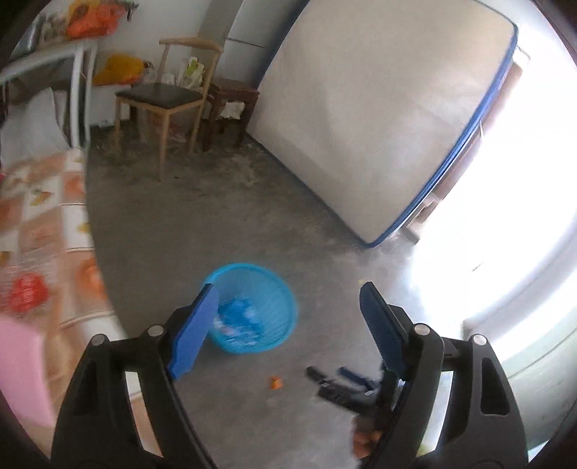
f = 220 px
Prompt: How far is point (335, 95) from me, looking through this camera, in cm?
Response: 117.3

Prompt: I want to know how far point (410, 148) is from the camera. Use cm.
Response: 99.7

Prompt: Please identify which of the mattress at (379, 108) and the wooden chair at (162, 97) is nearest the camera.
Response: wooden chair

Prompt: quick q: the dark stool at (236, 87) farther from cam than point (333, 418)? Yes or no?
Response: Yes

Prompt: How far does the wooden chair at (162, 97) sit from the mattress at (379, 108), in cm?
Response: 114.8

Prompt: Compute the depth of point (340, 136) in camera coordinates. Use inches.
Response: 48.5

